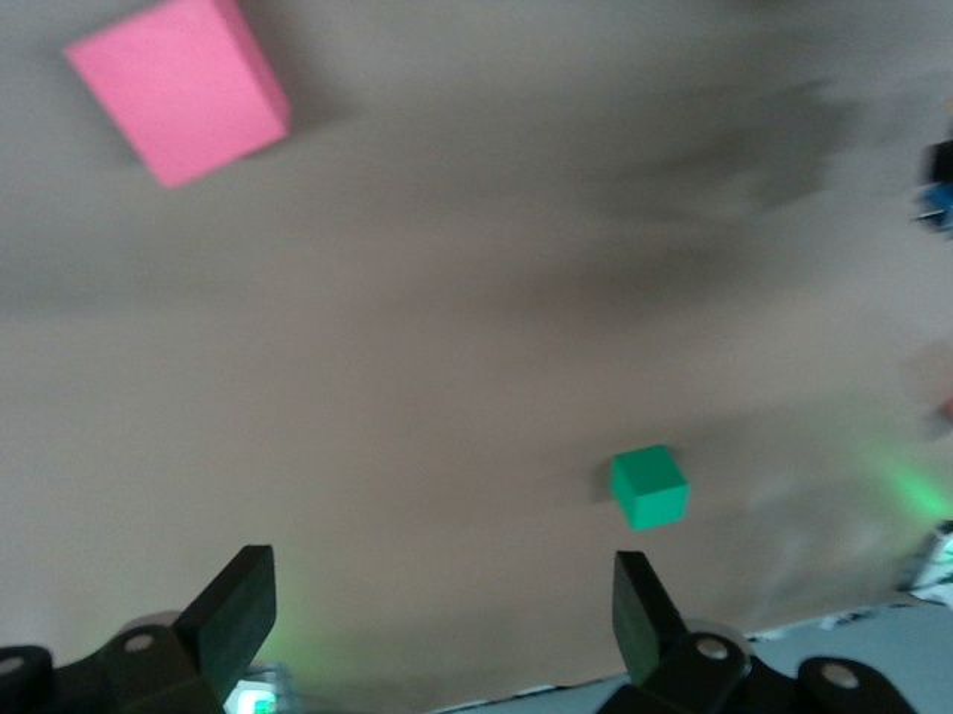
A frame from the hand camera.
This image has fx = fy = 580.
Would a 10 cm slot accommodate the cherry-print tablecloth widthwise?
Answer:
I can't tell, because I don't see any cherry-print tablecloth.
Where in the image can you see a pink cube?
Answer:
(180,88)
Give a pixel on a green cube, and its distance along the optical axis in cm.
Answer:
(651,485), 50.1 cm
